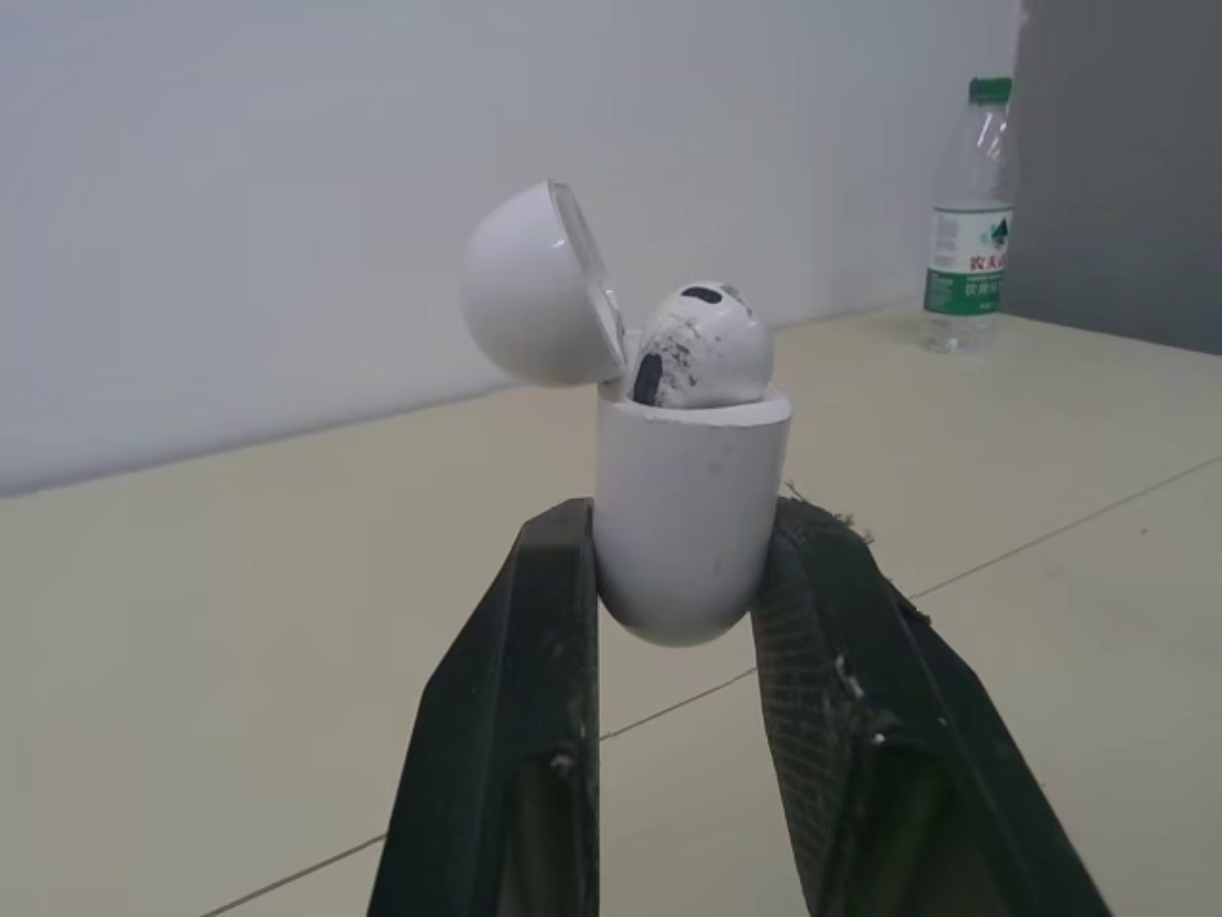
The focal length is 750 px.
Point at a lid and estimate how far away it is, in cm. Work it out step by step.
Pixel: (541, 310)
Edges: (504, 203), (565, 384)
Span in the image = √((565 - 504)² + (384 - 203)²) = 191 px
Real span ≈ 1.9 cm
Depth = focal length × real span / span in the image = 750 × 1.9 / 191 = 7.5 cm
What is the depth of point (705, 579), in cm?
8.0
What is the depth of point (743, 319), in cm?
7.8
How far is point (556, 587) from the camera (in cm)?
7.2
